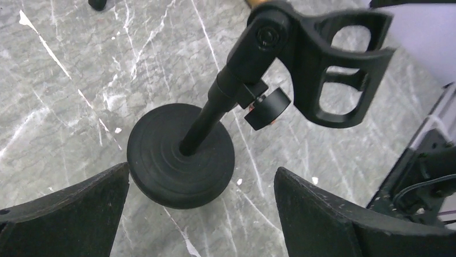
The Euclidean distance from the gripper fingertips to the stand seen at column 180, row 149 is 10.4 centimetres.
